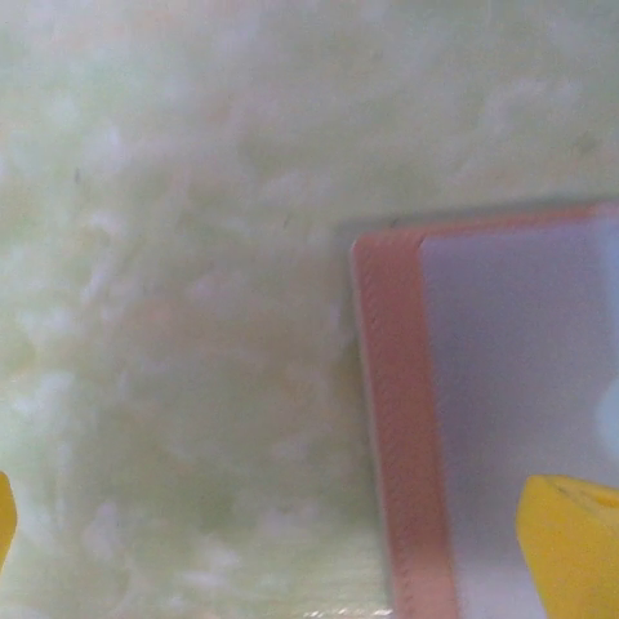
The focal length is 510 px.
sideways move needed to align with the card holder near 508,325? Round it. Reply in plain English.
0.06 m right or so.
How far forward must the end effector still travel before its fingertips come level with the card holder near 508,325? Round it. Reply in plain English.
About 0.04 m.
